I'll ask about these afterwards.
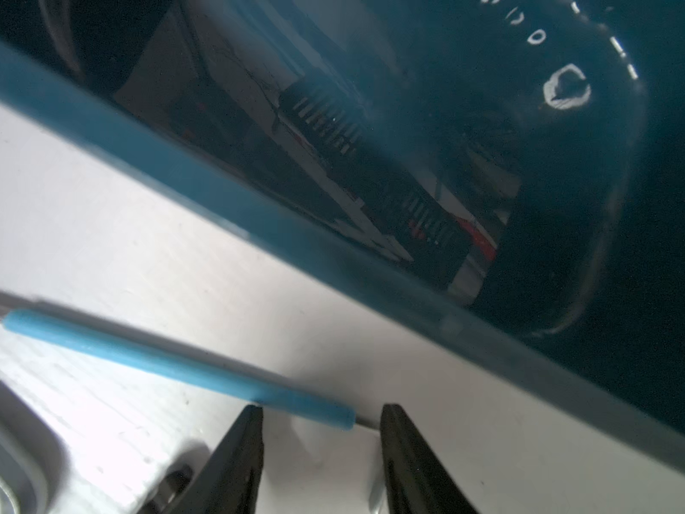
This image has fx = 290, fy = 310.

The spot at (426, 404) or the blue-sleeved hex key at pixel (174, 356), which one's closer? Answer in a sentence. Checking the blue-sleeved hex key at pixel (174, 356) against the spot at (426, 404), the one with less depth is the blue-sleeved hex key at pixel (174, 356).
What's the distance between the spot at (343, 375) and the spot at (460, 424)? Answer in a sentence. Between the spot at (343, 375) and the spot at (460, 424), the distance is 2.0 inches.
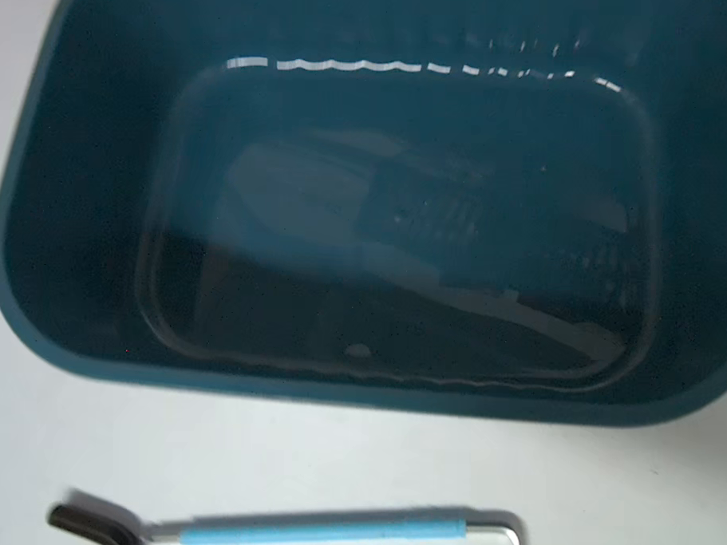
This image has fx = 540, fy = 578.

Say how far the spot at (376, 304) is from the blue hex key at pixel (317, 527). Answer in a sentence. Measured in 3D, the distance from the spot at (376, 304) to the blue hex key at pixel (317, 527) is 3.3 inches.
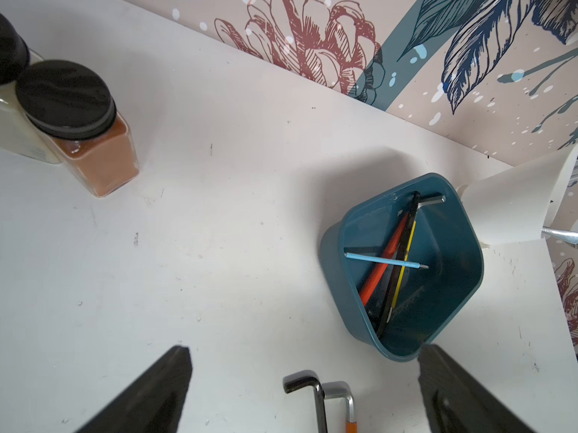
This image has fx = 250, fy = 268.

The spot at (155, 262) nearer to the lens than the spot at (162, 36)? Yes.
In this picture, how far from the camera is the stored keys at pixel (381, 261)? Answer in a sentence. From where the picture was taken, the stored keys at pixel (381, 261) are about 13.0 inches away.
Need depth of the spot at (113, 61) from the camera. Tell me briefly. The depth of the spot at (113, 61) is 10.8 inches.
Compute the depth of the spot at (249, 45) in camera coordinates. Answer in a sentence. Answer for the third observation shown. The spot at (249, 45) appears at a camera distance of 13.5 inches.
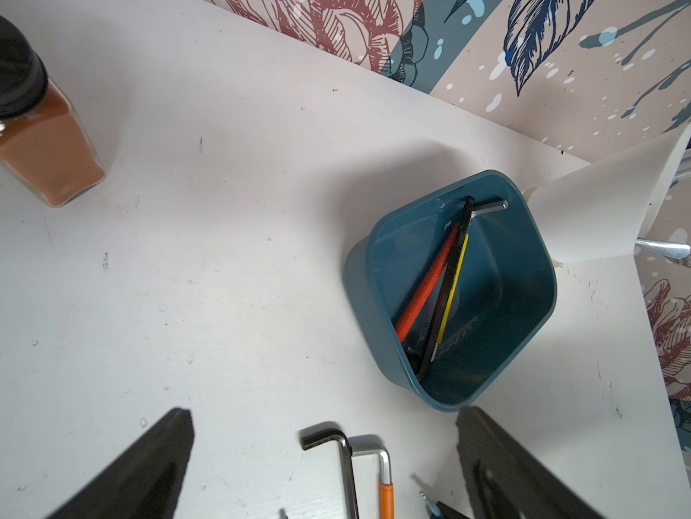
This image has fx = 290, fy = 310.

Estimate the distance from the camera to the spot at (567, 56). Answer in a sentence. From the viewpoint of this photo, the spot at (567, 56) is 16.2 inches away.
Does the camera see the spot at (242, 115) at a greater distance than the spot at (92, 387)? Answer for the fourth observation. Yes.
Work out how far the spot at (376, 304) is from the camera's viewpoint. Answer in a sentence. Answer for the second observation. The spot at (376, 304) has a depth from the camera of 8.9 inches.
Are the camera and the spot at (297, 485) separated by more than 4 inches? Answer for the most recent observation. Yes.
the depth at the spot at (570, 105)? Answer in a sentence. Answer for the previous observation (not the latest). Relative to the camera, the spot at (570, 105) sits at a depth of 18.2 inches.
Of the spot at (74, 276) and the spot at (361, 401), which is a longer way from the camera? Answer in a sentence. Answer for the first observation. Of the two, the spot at (74, 276) and the spot at (361, 401), the farther is the spot at (361, 401).
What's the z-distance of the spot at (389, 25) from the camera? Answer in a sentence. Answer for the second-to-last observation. Along the camera's viewing axis, the spot at (389, 25) is 12.8 inches out.
